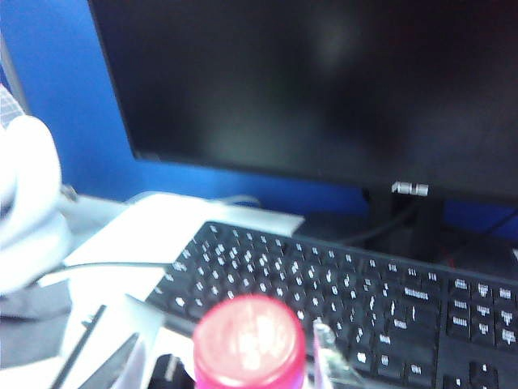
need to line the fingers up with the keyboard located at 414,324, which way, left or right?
Should be right.
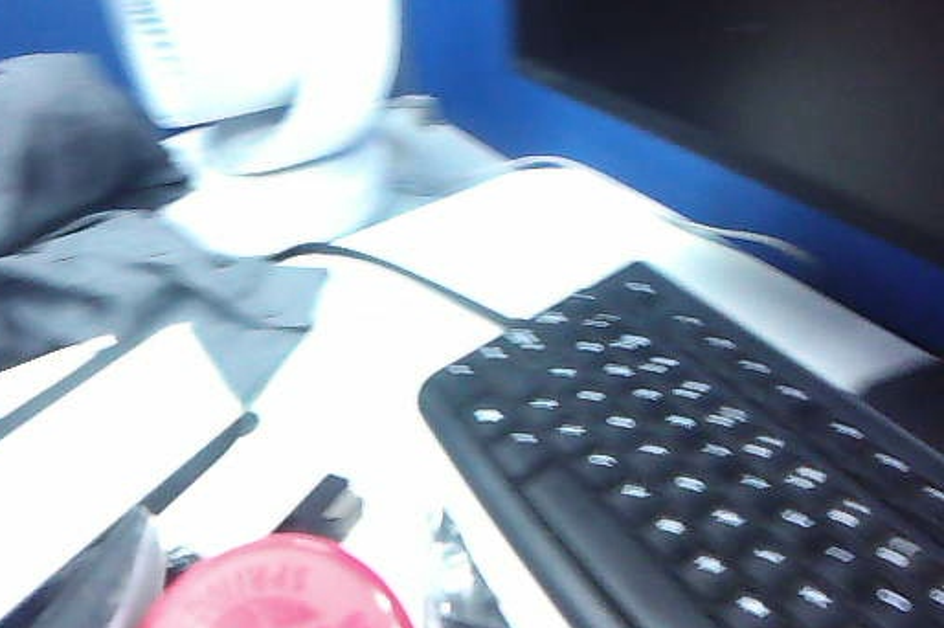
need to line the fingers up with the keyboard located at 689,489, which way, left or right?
Should be right.
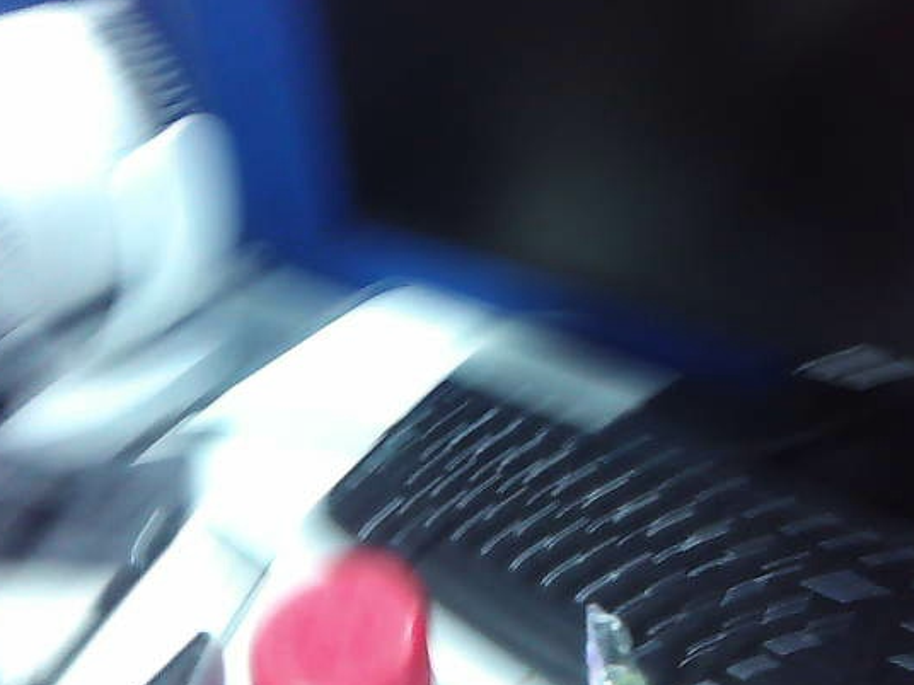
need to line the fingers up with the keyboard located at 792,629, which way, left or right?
Should be right.
